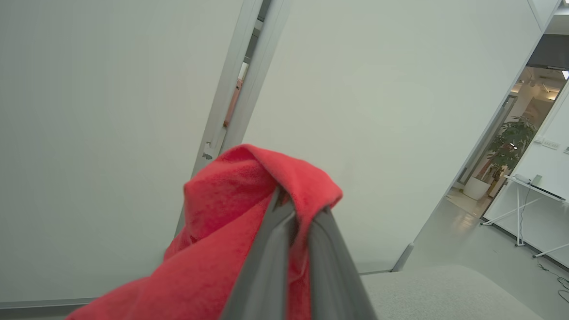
Query: How far does the surface at (347, 25) lie from the point of view of this shot?
Result: Approximately 0.512 m.
Query: Tell me how far into the scene the surface at (166, 12) sits, measured from the camera.
Result: Approximately 0.379 m.
Query: Camera-wise, the surface at (115, 138) or the surface at (119, 223), which is closer?
Result: The surface at (115, 138).
